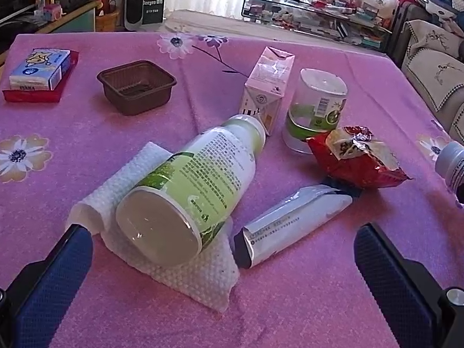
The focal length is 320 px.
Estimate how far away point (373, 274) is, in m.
0.091
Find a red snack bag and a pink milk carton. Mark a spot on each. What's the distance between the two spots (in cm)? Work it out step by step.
Red snack bag: pixel (349, 152), depth ≈ 25.8 cm
Pink milk carton: pixel (264, 91), depth ≈ 30.2 cm
Gap across the image ≈ 8.8 cm
Depth gap = 30.2 - 25.8 = 4.4 cm
Distance = √(gap across the image² + depth gap²) = √(8.8² + 4.4²) = 9.8 cm
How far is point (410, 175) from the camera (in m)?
0.311
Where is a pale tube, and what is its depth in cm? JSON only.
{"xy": [314, 205], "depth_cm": 23.0}
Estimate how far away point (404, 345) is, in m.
0.064
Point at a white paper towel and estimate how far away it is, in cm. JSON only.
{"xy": [206, 278], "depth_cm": 18.3}
